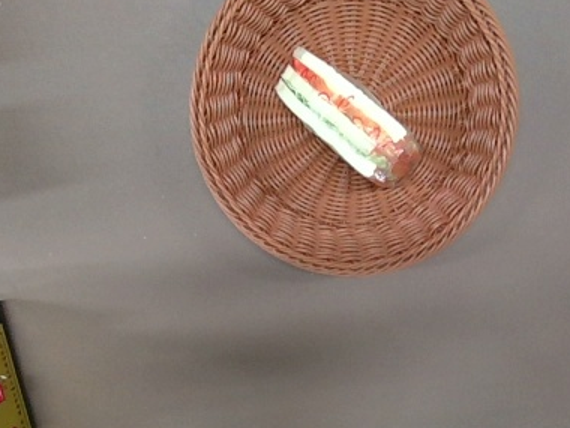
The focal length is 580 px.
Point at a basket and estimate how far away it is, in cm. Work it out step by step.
Location: (372, 3)
Edge pixels: (191, 104), (516, 104)
Span in the image = 516 − 191 = 325 px
Actual span ≈ 29.1 cm
Distance = focal length × actual span ÷ span in the image = 580 × 29.1 ÷ 325 = 51.9 cm
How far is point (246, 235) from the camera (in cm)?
55.4
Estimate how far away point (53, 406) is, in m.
0.666
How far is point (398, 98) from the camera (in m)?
0.554
